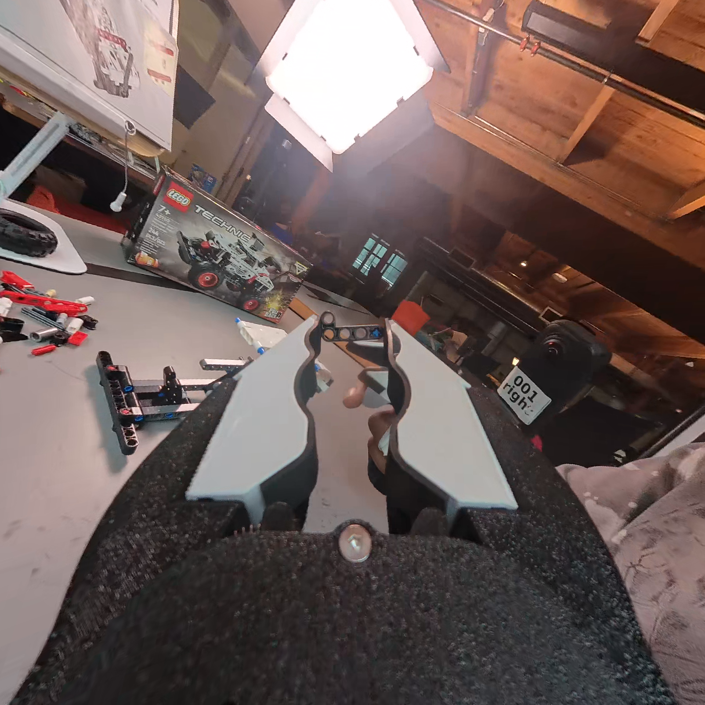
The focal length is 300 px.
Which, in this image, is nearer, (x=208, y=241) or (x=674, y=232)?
(x=208, y=241)

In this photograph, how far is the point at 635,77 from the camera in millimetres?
1988

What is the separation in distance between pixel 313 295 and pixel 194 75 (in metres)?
4.11

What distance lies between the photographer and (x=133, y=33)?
325 mm

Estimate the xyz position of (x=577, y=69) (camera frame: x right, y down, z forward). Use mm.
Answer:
(1646, -2070, 2161)

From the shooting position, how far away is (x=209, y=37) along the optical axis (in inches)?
129.46

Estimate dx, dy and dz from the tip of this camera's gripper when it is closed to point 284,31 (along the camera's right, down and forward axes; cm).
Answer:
(-10.9, -50.1, 32.2)

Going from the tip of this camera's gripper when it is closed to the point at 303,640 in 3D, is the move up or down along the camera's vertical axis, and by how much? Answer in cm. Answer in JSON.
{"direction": "down", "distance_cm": 5.5}

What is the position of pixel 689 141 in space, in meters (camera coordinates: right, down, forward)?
(2.933, -1.842, 2.578)

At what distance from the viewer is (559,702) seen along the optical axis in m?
0.04

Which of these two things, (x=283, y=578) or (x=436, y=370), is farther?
(x=436, y=370)

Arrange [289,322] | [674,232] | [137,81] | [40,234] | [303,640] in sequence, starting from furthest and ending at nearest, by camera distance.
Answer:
[674,232], [289,322], [137,81], [40,234], [303,640]

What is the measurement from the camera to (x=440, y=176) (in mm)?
4102

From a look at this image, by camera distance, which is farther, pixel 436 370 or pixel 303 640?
pixel 436 370

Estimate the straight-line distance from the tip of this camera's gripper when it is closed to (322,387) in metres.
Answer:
0.19

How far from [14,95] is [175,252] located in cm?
146.4

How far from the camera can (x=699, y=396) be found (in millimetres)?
4299

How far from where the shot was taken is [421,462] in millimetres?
70

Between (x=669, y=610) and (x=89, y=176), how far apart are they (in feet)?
8.01

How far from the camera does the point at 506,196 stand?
3790 millimetres

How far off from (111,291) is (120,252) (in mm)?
151

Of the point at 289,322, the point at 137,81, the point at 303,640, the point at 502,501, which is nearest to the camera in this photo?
the point at 303,640

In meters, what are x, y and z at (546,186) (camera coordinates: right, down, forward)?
(2.293, -1.955, 3.488)

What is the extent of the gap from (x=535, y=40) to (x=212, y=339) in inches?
129.84

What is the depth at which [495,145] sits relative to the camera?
137.33 inches

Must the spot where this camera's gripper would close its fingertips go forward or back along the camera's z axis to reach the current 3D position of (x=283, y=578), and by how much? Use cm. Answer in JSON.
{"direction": "back", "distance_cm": 10.5}

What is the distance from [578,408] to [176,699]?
1.52m
